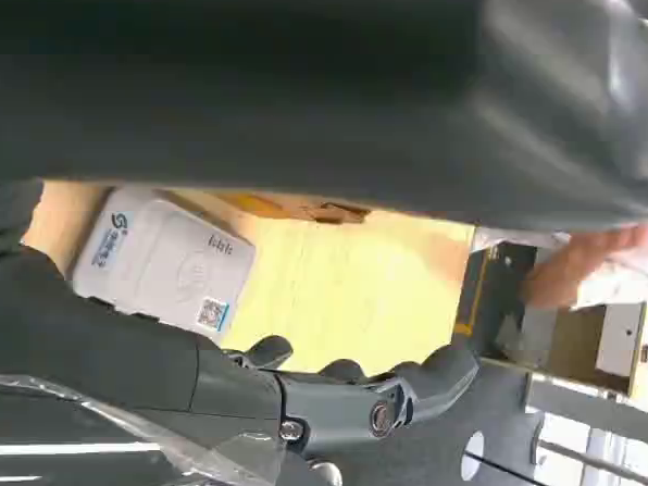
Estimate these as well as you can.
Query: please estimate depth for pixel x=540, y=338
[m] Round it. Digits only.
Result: 2.80
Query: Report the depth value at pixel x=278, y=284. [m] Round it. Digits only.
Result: 0.44
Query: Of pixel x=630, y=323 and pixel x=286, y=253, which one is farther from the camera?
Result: pixel x=630, y=323
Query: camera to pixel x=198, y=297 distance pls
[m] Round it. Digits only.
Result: 0.35
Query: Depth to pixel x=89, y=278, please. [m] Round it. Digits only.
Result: 0.30
